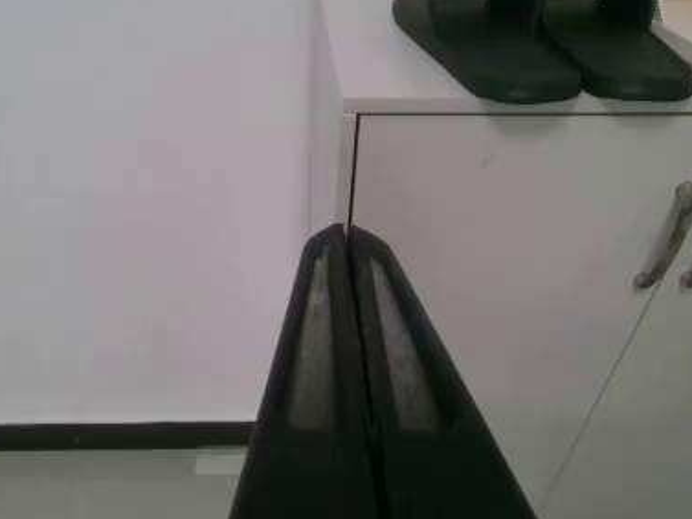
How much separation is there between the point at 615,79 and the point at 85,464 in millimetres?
1010

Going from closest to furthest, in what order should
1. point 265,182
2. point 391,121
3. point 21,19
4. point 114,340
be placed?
point 391,121
point 21,19
point 265,182
point 114,340

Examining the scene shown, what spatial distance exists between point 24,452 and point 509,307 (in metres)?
0.930

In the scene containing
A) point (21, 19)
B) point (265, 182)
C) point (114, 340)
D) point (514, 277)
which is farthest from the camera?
point (114, 340)

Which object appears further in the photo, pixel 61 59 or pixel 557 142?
pixel 61 59

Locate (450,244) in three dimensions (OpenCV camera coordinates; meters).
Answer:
(0.076, -0.011, 0.455)

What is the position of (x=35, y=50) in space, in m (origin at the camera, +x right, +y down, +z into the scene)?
(-0.341, -0.229, 0.626)

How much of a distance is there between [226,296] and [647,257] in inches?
21.83

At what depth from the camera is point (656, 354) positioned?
579 mm

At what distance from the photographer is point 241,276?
0.837 meters

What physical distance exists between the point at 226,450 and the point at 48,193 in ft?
1.871

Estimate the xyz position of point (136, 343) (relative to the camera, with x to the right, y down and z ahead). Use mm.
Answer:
(-329, 132, 899)

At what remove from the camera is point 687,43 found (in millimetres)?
460

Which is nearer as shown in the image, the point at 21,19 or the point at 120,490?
the point at 21,19

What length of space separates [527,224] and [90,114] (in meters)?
0.507

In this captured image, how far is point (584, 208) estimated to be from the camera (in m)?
0.453

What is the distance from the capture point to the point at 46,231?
2.491 ft

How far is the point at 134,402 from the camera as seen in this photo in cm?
98.2

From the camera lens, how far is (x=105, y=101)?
668 mm

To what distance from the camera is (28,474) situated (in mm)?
988

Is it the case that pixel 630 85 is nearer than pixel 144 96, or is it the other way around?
pixel 630 85

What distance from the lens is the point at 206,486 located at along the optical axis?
1.011 m

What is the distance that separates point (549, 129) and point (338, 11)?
0.734 ft
